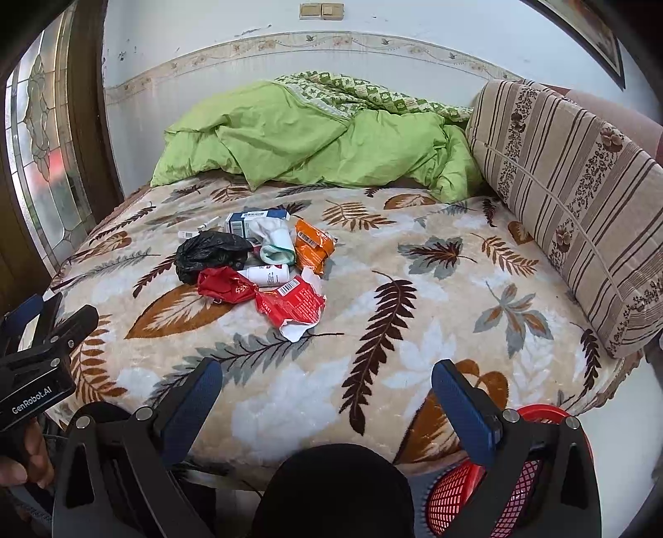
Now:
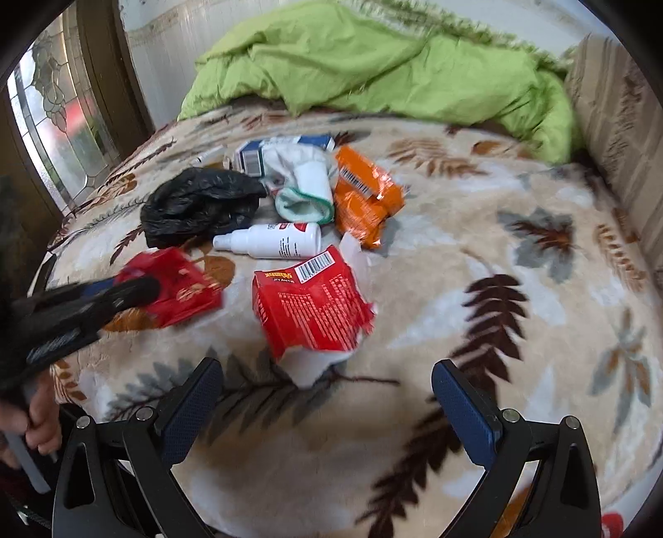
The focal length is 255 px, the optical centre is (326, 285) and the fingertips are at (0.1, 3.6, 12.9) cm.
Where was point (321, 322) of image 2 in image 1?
[298, 312]
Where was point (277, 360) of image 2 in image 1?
[278, 330]
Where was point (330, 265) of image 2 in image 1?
[297, 285]
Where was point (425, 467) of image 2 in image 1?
[368, 371]
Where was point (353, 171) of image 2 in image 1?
[305, 234]
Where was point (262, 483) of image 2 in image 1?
[280, 399]
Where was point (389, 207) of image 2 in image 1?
[326, 251]
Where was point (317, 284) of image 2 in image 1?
[292, 295]
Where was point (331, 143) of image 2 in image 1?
[288, 215]
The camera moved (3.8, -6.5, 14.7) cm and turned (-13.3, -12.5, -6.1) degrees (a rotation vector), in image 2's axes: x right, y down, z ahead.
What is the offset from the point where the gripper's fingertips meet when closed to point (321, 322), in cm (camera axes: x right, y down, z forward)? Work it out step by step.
In image 1: (298, 312)
Lens distortion: small
Corrected for the turn = (298, 312) rotated by (13.3, 12.5, 6.1) degrees = (354, 252)
Parallax in y = 252 − 322 = -70 px
Pixels from centre = 252 − 285 = -33 px
Depth = (focal length × move down − pixels from centre × move ahead) ÷ parallax = (255 × (-6.5) − (-33) × 14.7) ÷ (-70) = (-1657.5 − (-485.1)) ÷ (-70) = -1172.4 ÷ (-70) = 16.7 cm
Right of the camera = (x − centre x) × depth ÷ focal length = (321 − 326) × 16.7 ÷ 255 = -0.3 cm
Down from the camera = (y − centre y) × depth ÷ focal length = (322 − 285) × 16.7 ÷ 255 = 2.4 cm
From the fingertips = (right, down, depth) − fingertips = (-0.3, 2.4, 16.7) − (0.1, 3.6, 12.9) = (-0.4, -1.2, 3.8) cm
Between the fingers? no
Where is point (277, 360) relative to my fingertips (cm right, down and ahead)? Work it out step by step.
In image 1: (278, 330)
Lens distortion: small
Corrected for the turn = (278, 330) rotated by (13.3, 12.5, 6.1) degrees = (333, 268)
Parallax in y = 268 − 360 = -92 px
Pixels from centre = 268 − 285 = -17 px
Depth = (focal length × move down − pixels from centre × move ahead) ÷ parallax = (255 × (-6.5) − (-17) × 14.7) ÷ (-92) = (-1657.5 − (-249.9)) ÷ (-92) = -1407.6 ÷ (-92) = 15.3 cm
Right of the camera ≈ -3.1 cm
Down from the camera ≈ 4.7 cm
From the fingertips = (right, down, depth) − fingertips = (-3.1, 4.7, 15.3) − (0.1, 3.6, 12.9) = (-3.2, 1.1, 2.4) cm
Between the fingers? no
